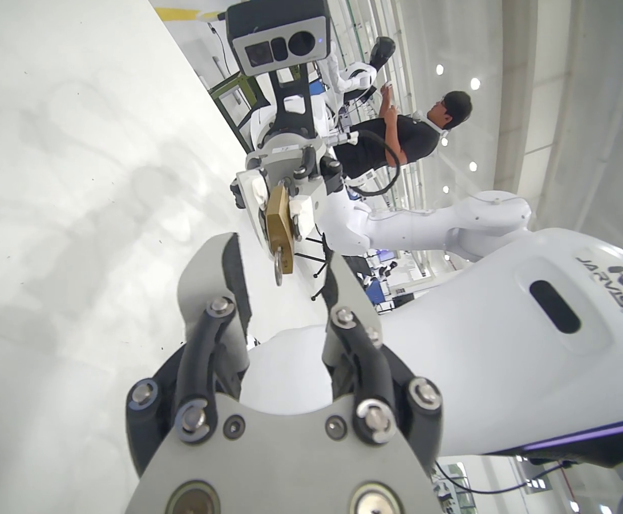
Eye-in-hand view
Between the padlock at pixel (281,227) and the surface at (527,496), the more distant from the lens is the surface at (527,496).
Comparing the surface at (494,503) with the surface at (157,59), the nearer to the camera is the surface at (157,59).
The surface at (272,51) is at a depth of 170 millimeters.
Seen from the camera, the surface at (96,425) lies at a depth of 156 millimeters.
Straight-line distance, the padlock at pixel (281,227) to the surface at (32,251): 190 millimeters.
The camera sees the surface at (69,294) at a depth of 169 millimeters.
The distance from the camera to the surface at (32,251) is 152 millimeters.
